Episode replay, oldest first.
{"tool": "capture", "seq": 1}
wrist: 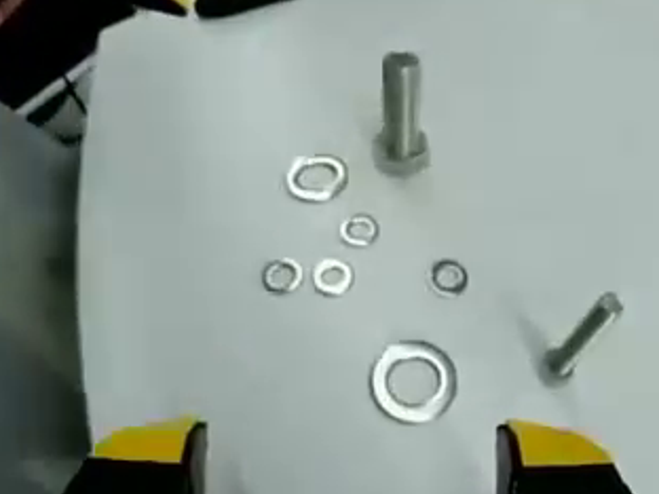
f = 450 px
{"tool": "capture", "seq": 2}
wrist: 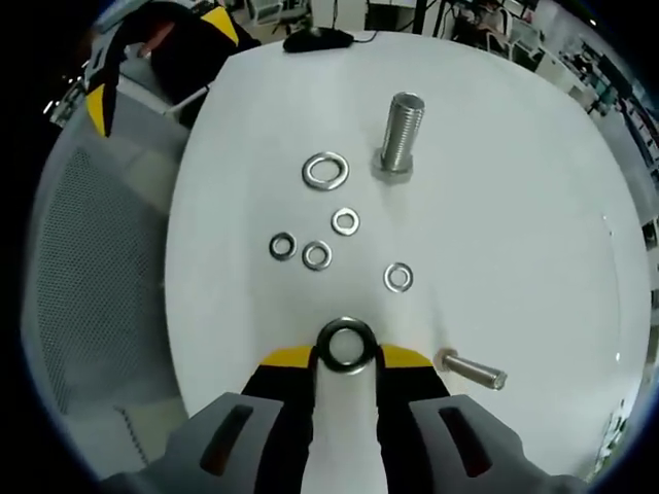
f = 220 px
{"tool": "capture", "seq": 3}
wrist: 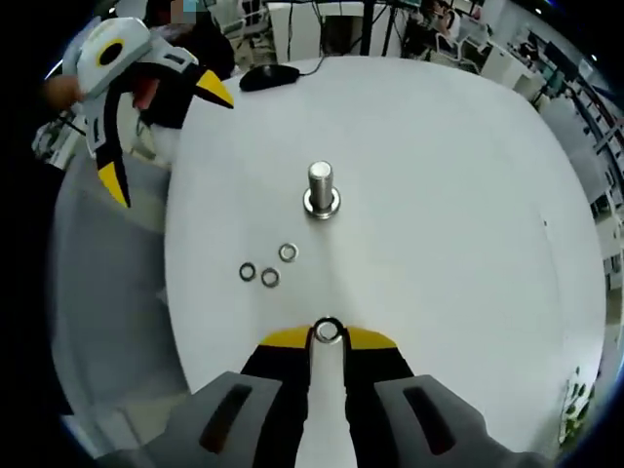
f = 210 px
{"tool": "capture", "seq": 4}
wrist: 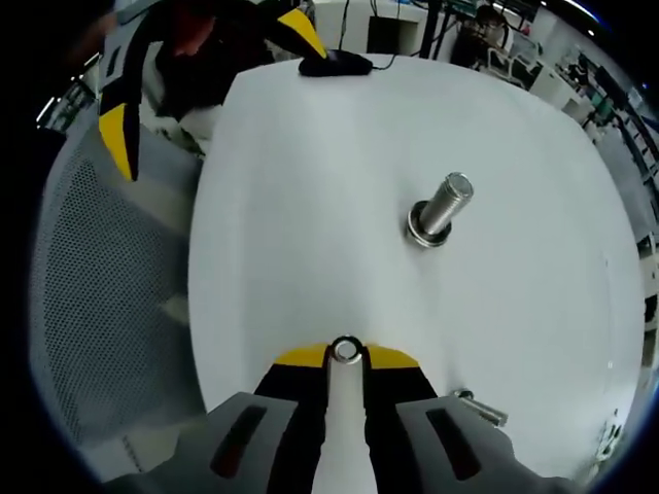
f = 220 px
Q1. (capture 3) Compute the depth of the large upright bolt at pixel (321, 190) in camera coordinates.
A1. 163 millimeters

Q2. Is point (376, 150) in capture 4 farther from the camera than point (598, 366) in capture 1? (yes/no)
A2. Yes

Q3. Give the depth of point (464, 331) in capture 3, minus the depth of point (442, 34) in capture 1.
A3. -170 millimeters

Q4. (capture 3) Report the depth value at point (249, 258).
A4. 200 millimeters

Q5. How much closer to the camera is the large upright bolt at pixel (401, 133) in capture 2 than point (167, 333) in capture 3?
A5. 72 millimeters

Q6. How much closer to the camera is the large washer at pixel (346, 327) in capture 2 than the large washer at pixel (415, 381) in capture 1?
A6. 55 millimeters

